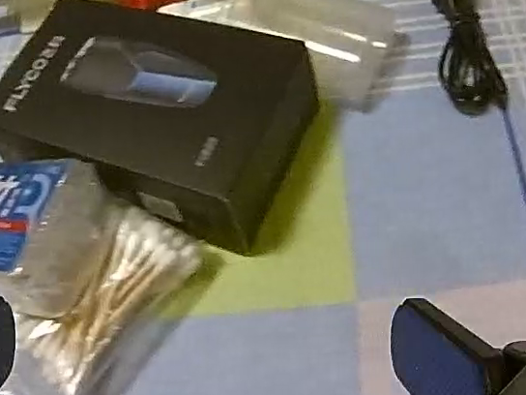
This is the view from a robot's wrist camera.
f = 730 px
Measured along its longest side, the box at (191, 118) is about 13.0 cm.
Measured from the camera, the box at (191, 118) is 27.8 cm away.
